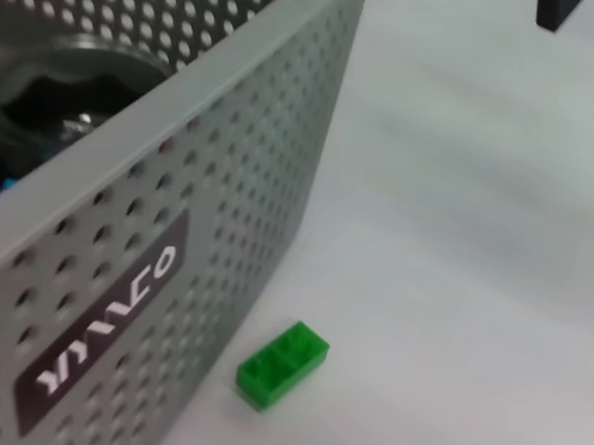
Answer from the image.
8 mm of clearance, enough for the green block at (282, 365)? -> no
